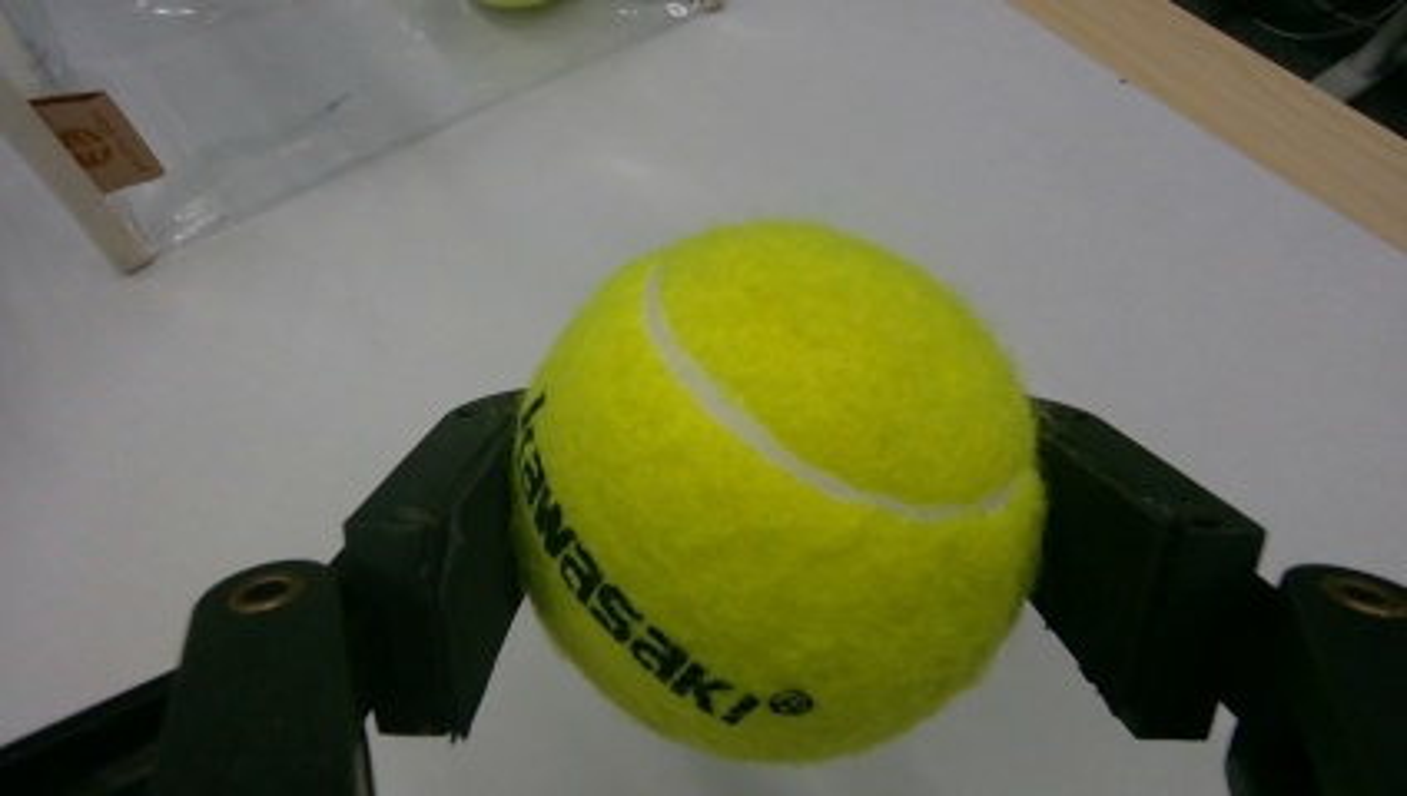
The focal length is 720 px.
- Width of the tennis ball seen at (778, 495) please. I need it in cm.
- About 5.8 centimetres.
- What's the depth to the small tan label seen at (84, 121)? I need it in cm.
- About 19.9 centimetres.
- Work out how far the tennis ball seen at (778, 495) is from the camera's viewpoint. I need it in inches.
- About 2.6 inches.
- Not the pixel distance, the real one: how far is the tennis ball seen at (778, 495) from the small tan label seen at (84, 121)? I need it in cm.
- About 23.8 centimetres.
